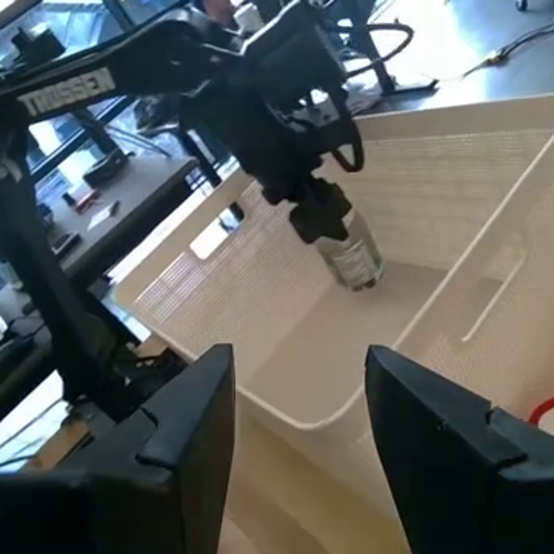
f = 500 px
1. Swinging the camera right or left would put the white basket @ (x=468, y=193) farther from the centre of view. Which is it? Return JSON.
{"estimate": "left"}
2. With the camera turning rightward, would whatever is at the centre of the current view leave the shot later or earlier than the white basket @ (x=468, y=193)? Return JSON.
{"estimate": "earlier"}
